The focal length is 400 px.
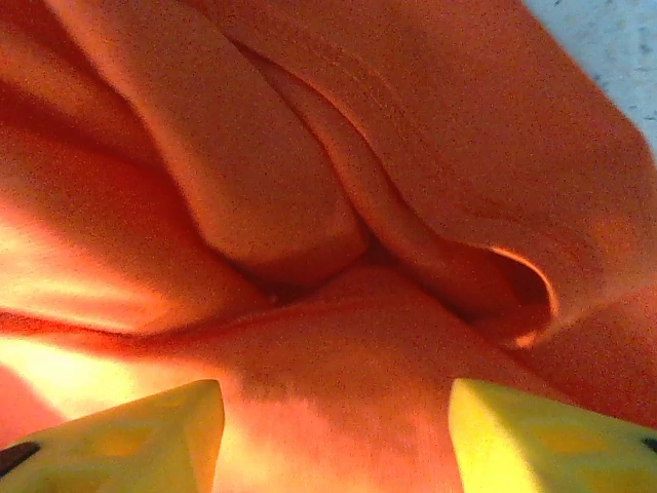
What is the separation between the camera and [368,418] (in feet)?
0.33

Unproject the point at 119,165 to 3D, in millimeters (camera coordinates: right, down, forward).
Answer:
(-52, -21, 99)

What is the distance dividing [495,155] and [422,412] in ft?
0.27

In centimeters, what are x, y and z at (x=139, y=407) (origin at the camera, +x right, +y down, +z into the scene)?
(-3.7, 3.0, 7.6)

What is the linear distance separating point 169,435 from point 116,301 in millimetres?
39

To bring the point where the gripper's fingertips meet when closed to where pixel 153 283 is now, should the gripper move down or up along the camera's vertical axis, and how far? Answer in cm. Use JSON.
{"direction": "up", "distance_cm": 2.7}

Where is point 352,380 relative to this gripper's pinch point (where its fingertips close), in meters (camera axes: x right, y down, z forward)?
(0.004, -0.002, 0.008)

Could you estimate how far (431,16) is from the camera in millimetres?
129

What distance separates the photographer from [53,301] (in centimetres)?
9.0

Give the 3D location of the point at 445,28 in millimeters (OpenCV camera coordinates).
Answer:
(37, -72, 129)

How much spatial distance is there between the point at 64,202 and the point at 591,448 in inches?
4.26

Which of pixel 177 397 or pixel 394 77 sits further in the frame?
pixel 394 77

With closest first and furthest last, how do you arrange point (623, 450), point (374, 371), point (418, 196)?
1. point (623, 450)
2. point (374, 371)
3. point (418, 196)

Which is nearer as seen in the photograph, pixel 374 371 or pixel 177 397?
pixel 177 397

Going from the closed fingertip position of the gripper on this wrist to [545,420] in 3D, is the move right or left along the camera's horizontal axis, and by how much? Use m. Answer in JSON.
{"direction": "right", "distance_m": 0.036}

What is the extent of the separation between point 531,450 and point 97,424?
0.07 metres

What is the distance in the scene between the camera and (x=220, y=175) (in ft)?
0.34

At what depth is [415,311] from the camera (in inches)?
4.44

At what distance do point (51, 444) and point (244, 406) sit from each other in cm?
4.3

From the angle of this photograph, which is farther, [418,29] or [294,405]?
[418,29]

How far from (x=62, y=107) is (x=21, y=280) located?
4.1cm

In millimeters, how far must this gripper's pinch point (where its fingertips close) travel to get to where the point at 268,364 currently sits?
19

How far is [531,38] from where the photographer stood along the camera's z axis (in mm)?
128

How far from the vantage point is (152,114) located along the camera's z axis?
0.319 ft

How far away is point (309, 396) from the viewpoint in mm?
99

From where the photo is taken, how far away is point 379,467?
0.10 m

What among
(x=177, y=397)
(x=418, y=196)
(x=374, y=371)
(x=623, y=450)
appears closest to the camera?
(x=623, y=450)
